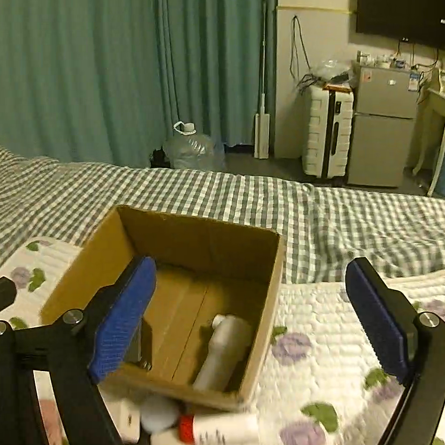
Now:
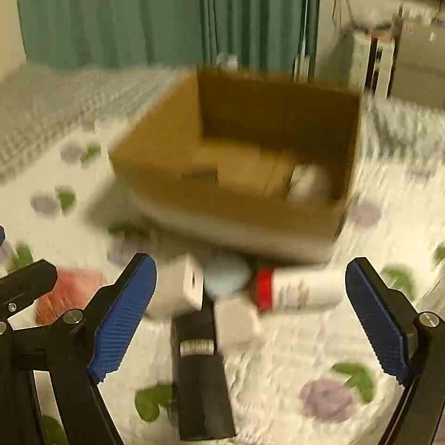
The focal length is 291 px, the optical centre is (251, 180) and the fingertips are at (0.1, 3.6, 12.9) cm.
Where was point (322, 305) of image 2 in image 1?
[242, 442]
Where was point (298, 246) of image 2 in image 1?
[215, 403]
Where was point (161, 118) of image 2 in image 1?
[88, 263]
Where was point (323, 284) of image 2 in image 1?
[238, 429]
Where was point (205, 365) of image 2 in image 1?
out of view
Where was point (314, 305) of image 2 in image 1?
[234, 442]
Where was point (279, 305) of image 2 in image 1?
[202, 444]
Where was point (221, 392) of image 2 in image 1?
out of view
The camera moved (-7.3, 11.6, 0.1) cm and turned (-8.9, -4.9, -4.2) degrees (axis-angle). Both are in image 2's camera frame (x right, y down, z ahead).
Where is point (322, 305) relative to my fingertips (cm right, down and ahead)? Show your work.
In image 1: (242, 442)
Lens distortion: too large to triangulate
Estimated depth ≈ 24.0 cm
Right of the camera ≈ 6.5 cm
Down from the camera ≈ 11.3 cm
Offset = (right, down, depth) - fingertips = (6.5, 11.3, 24.0) - (0.1, 3.6, 12.9) = (6.4, 7.7, 11.1) cm
Would the fingertips close on that exact spot? no
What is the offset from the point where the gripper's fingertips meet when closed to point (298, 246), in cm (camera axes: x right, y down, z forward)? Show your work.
In image 1: (215, 403)
Lens distortion: too large to triangulate
Estimated depth ≈ 24.4 cm
Right of the camera ≈ 4.1 cm
Down from the camera ≈ 5.7 cm
Offset = (right, down, depth) - fingertips = (4.1, 5.7, 24.4) - (0.1, 3.6, 12.9) = (4.0, 2.1, 11.5) cm
Would the fingertips close on that exact spot? no
